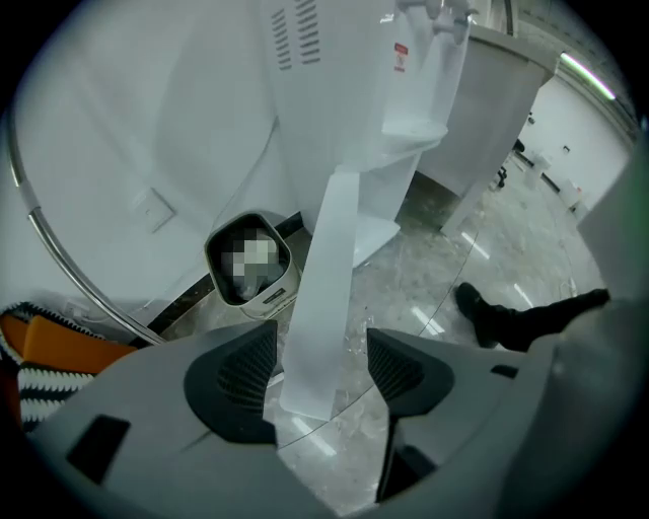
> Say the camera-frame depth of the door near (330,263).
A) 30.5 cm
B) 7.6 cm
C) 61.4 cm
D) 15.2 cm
D
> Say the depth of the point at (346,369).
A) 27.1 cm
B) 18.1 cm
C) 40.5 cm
C
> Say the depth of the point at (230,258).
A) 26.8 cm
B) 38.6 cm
B
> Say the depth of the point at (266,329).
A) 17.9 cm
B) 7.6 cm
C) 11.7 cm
B
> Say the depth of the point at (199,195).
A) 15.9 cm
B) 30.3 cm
B
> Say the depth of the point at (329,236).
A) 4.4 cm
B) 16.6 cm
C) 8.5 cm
B
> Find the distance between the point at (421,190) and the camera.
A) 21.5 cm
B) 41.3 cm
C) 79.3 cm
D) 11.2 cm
C
